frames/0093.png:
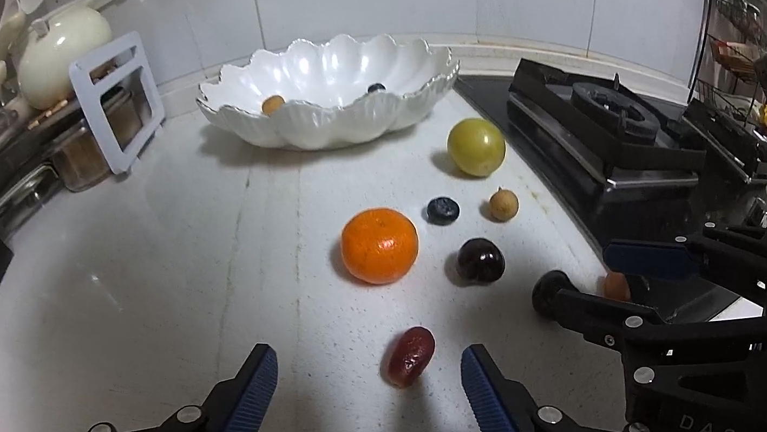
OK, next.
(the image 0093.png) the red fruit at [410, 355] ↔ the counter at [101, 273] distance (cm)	26.4
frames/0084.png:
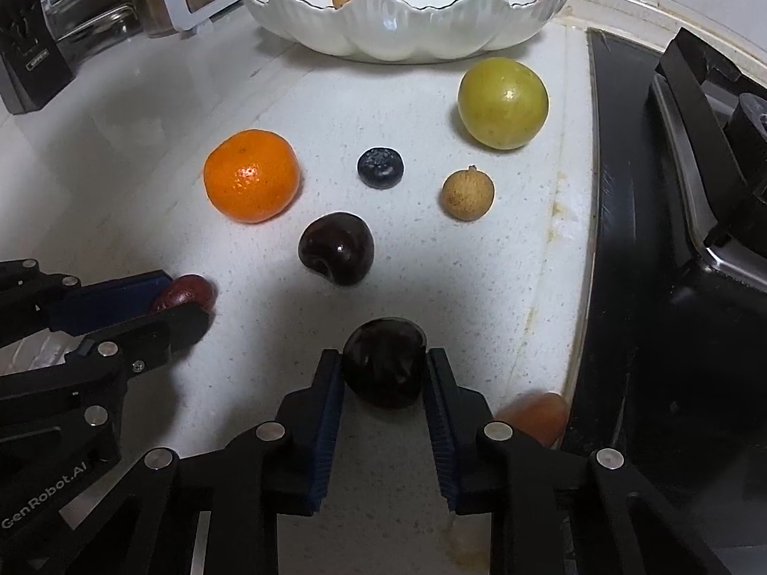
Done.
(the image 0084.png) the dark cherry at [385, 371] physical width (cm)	2.6
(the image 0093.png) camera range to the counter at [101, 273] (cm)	22.2
